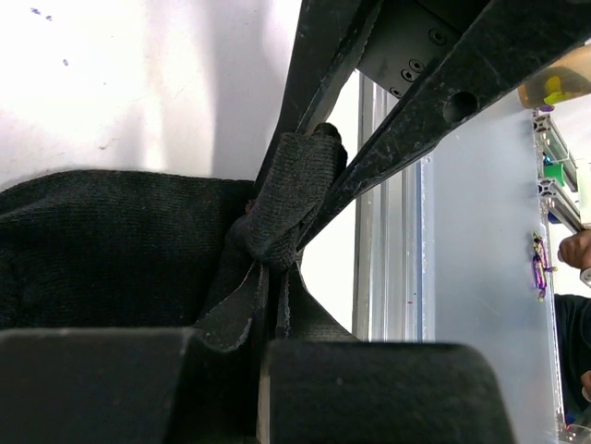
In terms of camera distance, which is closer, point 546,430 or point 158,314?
point 158,314

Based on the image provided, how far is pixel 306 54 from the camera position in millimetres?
102

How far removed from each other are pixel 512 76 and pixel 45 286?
0.143 meters

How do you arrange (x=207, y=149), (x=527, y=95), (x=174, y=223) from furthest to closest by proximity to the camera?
(x=527, y=95)
(x=207, y=149)
(x=174, y=223)

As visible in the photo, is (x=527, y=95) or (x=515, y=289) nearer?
(x=515, y=289)

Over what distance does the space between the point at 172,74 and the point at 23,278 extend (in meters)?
0.097

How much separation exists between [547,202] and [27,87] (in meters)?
0.733

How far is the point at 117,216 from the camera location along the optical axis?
0.416 ft

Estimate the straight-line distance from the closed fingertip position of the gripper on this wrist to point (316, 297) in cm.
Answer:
6.2

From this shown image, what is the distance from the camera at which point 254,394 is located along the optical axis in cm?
6.3

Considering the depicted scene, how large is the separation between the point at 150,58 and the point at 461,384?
0.160 meters

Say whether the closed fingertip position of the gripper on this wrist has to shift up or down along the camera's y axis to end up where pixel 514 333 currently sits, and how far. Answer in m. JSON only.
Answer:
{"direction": "down", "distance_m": 0.117}

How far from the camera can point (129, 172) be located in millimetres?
134

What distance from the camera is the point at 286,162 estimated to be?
11.6cm

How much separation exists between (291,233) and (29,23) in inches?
4.39

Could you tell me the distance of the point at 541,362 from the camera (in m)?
0.516

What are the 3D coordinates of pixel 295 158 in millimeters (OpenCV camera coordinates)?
(1, -21, 115)

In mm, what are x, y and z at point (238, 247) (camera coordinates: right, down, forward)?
(-22, 9, 143)

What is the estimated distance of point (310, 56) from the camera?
0.102 m

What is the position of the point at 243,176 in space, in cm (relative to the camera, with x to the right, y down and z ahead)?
(-2.5, -2.3, 17.5)

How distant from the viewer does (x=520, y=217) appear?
51.7cm

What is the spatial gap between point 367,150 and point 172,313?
95 millimetres

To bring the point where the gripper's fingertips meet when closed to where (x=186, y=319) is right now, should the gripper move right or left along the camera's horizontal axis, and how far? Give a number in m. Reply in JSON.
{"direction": "left", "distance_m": 0.037}

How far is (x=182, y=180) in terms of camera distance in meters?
0.148

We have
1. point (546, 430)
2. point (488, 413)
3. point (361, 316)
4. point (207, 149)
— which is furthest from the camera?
point (546, 430)

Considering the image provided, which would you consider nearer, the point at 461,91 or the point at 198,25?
the point at 461,91

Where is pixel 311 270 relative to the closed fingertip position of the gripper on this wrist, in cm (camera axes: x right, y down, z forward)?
(1.6, 0.8, 5.3)
